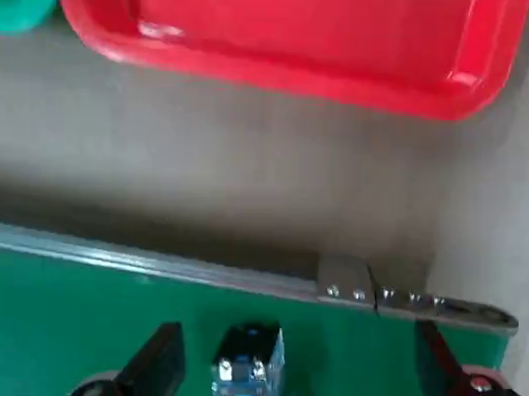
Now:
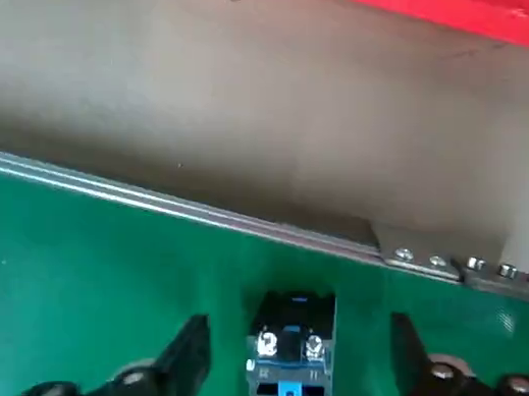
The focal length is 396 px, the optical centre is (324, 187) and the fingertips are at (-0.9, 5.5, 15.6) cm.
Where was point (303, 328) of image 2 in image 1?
[250, 357]
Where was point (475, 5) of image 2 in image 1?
[384, 89]
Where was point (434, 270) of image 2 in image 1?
[355, 302]
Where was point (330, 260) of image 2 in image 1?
[275, 300]
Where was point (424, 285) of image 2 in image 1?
[347, 315]
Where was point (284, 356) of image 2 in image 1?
[238, 378]
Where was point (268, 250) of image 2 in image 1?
[228, 295]
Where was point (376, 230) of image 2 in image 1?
[319, 266]
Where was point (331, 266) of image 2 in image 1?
[276, 304]
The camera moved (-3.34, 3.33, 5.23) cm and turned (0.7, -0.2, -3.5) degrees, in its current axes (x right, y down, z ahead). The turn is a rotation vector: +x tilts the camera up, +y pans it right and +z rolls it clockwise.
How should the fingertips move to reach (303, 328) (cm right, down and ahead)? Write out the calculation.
Match in image 1: (250, 357)
Lens distortion: small
Corrected for the turn = (250, 357) rotated by (-0.7, 0.2, 3.5) degrees = (241, 358)
Disparity in x = 241 - 303 = -62 px
Pixels from centre = 241 - 324 = -83 px
Depth = (focal length · move right - pixels from centre · move ahead) / disparity = (396 · (-3.34) - (-83) · 5.23) / (-62) = (-1322.64 - (-434.09)) / (-62) = -888.55 / (-62) = 14.3 cm
Right of the camera = (x - centre x) · depth / focal length = (303 - 324) · 14.3 / 396 = -0.8 cm
Down from the camera = (y - centre y) · depth / focal length = (328 - 187) · 14.3 / 396 = 5.1 cm
Offset = (right, down, depth) - fingertips = (-0.8, 5.1, 14.3) - (-0.9, 5.5, 15.6) = (0.1, -0.4, -1.3) cm
Between the fingers? yes
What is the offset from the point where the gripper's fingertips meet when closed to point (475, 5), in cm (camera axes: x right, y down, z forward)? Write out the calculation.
Match in image 1: (384, 89)
Lens distortion: small
Corrected for the turn = (384, 89) rotated by (-0.7, 0.2, 3.5) degrees = (391, 98)
Disparity in y = 98 - 5 = 93 px
Pixels from centre = 98 - 187 = -89 px
Depth = (focal length · move down - pixels from centre · move ahead) / disparity = (396 · 3.33 - (-89) · 5.23) / 93 = (1318.68 - (-465.47)) / 93 = 1784.15 / 93 = 19.2 cm
Right of the camera ≈ 7.4 cm
Down from the camera ≈ -8.9 cm
Offset = (right, down, depth) - fingertips = (7.4, -8.9, 19.2) - (-0.9, 5.5, 15.6) = (8.3, -14.4, 3.6) cm
Between the fingers? no
